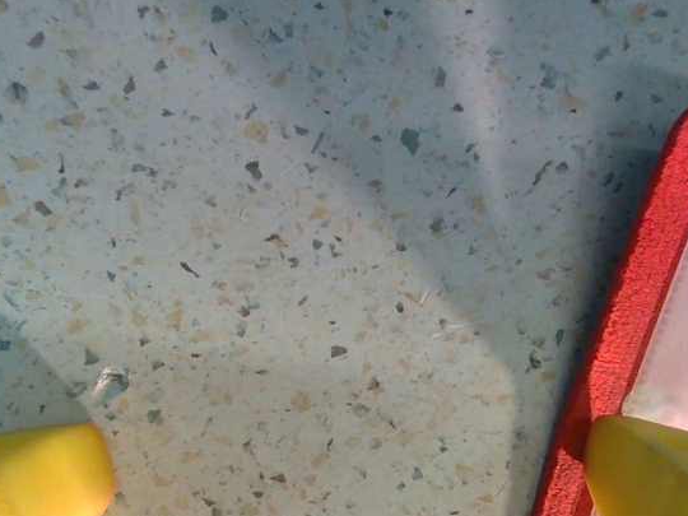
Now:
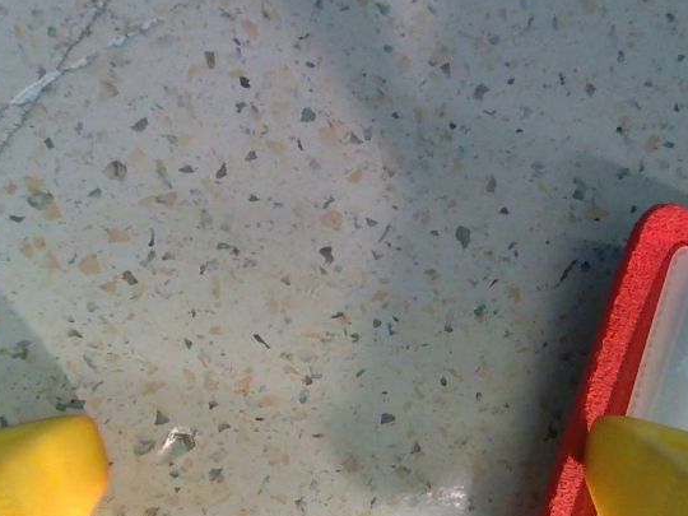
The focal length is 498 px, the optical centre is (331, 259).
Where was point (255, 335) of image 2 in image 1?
[182, 264]
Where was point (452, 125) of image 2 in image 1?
[388, 11]
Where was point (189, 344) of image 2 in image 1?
[112, 277]
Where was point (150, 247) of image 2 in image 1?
[61, 174]
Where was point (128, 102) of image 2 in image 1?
[20, 16]
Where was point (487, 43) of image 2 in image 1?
out of view
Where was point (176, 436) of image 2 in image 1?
[109, 376]
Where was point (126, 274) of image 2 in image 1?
[39, 205]
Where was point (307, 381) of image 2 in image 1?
[244, 312]
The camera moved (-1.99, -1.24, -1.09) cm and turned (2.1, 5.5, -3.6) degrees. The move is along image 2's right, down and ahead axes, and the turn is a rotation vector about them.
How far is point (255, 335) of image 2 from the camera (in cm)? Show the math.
Match in image 1: (182, 264)
Lens distortion: small
With the camera's turn undone = (182, 264) rotated by (-2.1, -5.5, 3.6) degrees = (127, 272)
Shift in x = 127 - 255 = -128 px
Pixels from centre = 127 - 331 = -204 px
Depth = (focal length · move right - pixels from centre · move ahead) / shift = (498 · (-1.99) - (-204) · (-1.09)) / (-128) = (-991.02 - 222.36) / (-128) = -1213.38 / (-128) = 9.5 cm
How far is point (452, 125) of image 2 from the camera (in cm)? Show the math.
Match in image 1: (388, 11)
Lens distortion: small
With the camera's turn undone = (388, 11) rotated by (-2.1, -5.5, 3.6) degrees = (354, 38)
Shift in x = 354 - 452 = -98 px
Pixels from centre = 354 - 331 = 23 px
Depth = (focal length · move right - pixels from centre · move ahead) / shift = (498 · (-1.99) - 23 · (-1.09)) / (-98) = (-991.02 - (-25.07)) / (-98) = -965.95 / (-98) = 9.9 cm
